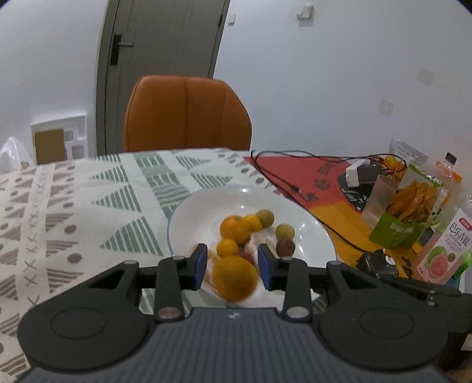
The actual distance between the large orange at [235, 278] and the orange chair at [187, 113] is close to 0.68 m.
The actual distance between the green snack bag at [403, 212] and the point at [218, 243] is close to 0.33 m.
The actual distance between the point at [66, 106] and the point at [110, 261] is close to 1.52 m.
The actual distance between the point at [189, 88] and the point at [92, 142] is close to 1.08 m.
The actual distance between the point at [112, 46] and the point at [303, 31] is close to 1.19 m.
